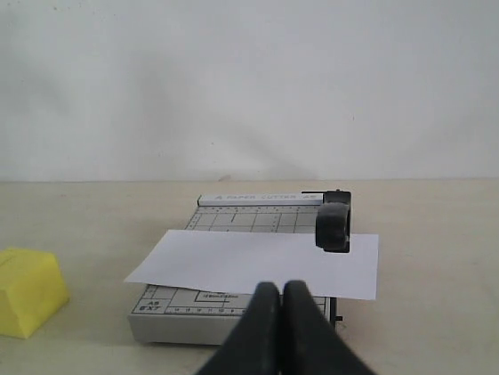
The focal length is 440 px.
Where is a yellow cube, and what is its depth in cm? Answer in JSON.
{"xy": [34, 293], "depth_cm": 43.3}
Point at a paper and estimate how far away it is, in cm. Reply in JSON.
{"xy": [214, 262], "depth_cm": 45.3}
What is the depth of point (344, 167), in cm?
69.9
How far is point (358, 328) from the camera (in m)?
0.407
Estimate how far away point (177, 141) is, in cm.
72.0
